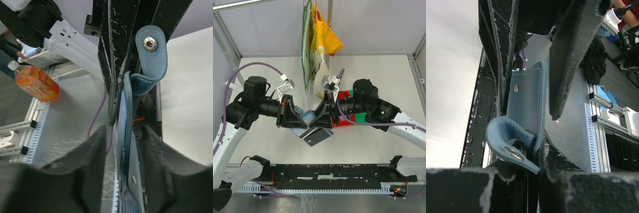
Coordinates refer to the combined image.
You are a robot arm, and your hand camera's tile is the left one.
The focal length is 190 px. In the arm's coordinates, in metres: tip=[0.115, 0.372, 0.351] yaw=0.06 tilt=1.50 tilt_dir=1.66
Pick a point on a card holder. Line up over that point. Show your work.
Card holder: pixel (127, 113)
Spot straight below the gripper: (191, 198)
Gap right in the image ≈ 0.016 m, ignoring height (the point only appears left of the landing spot because of the viewpoint)
Gap up in the image ≈ -0.006 m, ignoring height (the point only appears above the landing spot because of the viewpoint)
Image right, in the arm's axes = (cos(yaw), sin(yaw)) = (cos(0.06), sin(0.06)) = (0.998, 0.060)
Image up, in the arm's axes = (-sin(yaw), cos(yaw)) = (-0.060, 0.998)
Move = gap right × image right + gap up × image up = 0.016 × (0.998, 0.060) + (-0.006) × (-0.060, 0.998) = (0.016, -0.005) m
Goal = tip + move = (0.115, 0.372) + (0.016, -0.005) = (0.131, 0.367) m
Distance to move = √(0.016² + (-0.005)²) = 0.017 m
Lined up before moving (within 0.02 m)? 0.017 < 0.02, so yes
